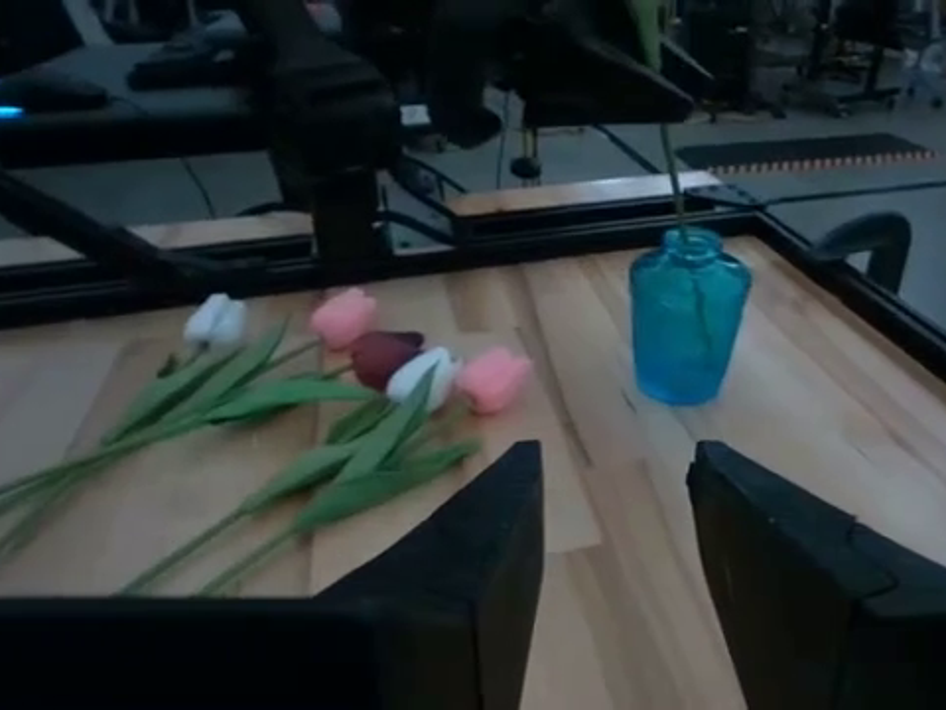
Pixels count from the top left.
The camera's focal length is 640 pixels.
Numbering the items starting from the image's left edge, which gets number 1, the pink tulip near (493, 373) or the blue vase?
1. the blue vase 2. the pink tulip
2. the pink tulip

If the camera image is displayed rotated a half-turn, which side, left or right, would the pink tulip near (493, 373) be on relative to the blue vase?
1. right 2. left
1. right

